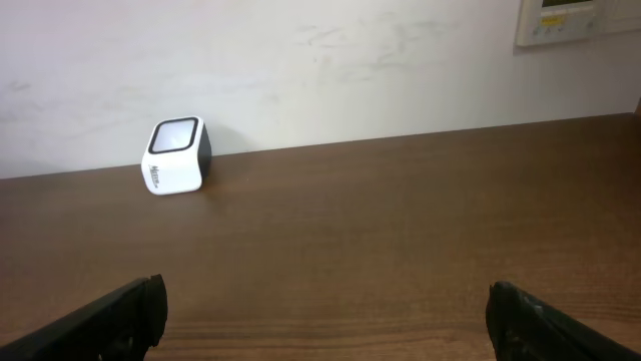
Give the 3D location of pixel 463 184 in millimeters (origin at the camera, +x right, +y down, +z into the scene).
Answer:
(204, 7, 455)

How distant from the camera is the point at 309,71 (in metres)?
0.567

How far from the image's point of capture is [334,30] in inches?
20.98

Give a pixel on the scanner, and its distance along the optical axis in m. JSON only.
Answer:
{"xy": [177, 156], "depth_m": 0.503}

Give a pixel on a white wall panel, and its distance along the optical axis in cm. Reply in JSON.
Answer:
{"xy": [575, 20], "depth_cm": 51.6}

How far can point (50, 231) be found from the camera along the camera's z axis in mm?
471

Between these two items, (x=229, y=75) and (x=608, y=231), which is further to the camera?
(x=229, y=75)

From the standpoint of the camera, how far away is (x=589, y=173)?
1.451 feet

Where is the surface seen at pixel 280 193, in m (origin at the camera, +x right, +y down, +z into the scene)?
(-0.055, 0.021, 0.493)

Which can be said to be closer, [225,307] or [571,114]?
[225,307]

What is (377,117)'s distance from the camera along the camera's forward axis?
0.609 meters

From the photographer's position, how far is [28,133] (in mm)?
627

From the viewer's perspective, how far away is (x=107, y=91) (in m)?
0.586

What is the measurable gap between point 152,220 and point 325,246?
26.3 centimetres

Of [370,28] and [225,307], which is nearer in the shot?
[225,307]

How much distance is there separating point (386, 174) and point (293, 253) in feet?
0.683

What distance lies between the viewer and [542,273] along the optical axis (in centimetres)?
30.6

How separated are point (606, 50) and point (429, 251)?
51.5 cm

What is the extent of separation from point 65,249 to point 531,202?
607 mm
